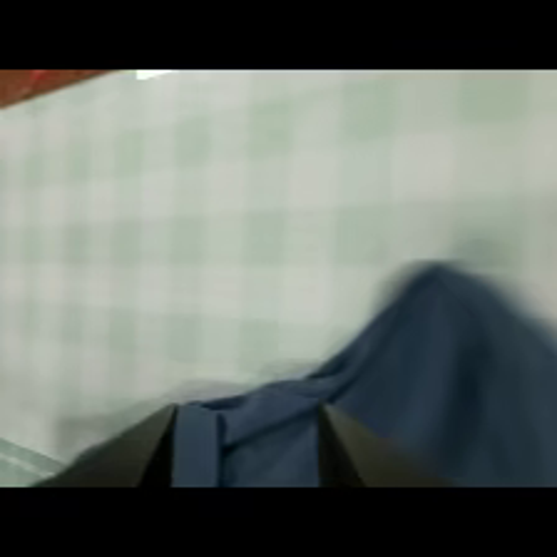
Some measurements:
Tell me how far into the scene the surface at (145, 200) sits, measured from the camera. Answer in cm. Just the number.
50.1

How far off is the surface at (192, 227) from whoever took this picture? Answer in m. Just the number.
0.463

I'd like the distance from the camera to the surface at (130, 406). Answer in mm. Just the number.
507

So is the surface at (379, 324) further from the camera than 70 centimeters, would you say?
No

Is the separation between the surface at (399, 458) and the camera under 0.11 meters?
No

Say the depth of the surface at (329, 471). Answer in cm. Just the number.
17.9

